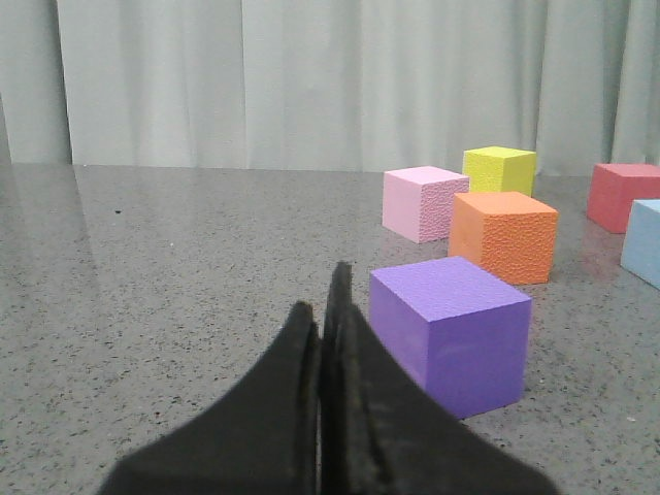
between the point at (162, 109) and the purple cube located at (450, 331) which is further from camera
point at (162, 109)
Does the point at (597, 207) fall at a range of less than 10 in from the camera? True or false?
False
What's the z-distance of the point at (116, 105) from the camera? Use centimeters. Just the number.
80.1
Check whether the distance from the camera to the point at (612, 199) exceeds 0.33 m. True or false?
True
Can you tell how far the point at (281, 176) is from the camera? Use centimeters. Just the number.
76.4
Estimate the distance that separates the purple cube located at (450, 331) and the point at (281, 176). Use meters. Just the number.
0.560
